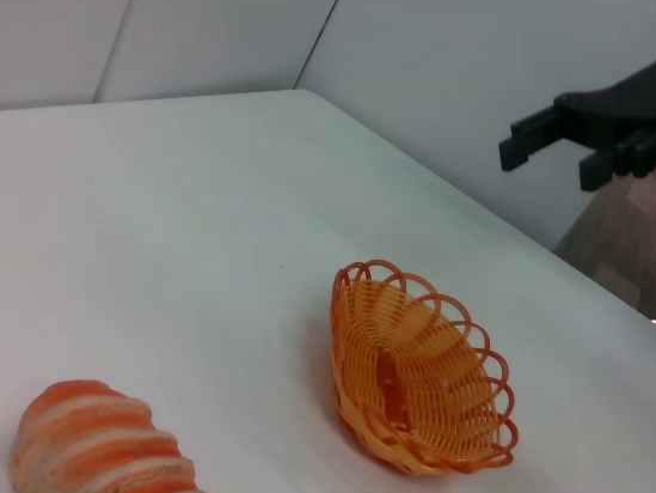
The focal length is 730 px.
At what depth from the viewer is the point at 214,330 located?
0.433 m

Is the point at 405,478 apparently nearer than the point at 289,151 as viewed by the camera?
Yes

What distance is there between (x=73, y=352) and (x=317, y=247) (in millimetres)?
257

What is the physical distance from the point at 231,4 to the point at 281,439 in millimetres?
461

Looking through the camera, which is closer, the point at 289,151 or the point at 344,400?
the point at 344,400

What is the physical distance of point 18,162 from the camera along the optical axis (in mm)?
484

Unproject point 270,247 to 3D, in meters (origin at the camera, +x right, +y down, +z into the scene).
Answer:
(-0.044, 0.000, 0.550)

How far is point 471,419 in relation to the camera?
1.430 feet

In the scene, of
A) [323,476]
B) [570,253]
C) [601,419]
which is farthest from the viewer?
[570,253]

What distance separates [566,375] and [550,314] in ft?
0.332

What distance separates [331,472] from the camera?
0.382 meters

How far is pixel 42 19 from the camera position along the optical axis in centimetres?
50.6

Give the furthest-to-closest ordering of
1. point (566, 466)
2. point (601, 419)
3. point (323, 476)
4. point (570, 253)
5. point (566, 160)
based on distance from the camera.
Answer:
1. point (570, 253)
2. point (566, 160)
3. point (601, 419)
4. point (566, 466)
5. point (323, 476)

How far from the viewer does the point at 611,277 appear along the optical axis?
2.408 metres

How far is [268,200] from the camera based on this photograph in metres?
0.616

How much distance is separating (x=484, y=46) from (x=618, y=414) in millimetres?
443

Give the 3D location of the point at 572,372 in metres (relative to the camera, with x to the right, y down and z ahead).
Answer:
(0.205, 0.106, 0.616)

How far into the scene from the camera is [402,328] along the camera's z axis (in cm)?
48.4

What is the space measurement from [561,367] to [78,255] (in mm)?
400

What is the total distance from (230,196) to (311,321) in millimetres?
148

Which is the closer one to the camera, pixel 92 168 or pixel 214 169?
pixel 92 168

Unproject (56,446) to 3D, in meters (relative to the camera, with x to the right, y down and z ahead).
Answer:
(-0.100, 0.074, 0.268)

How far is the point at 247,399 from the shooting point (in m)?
0.397
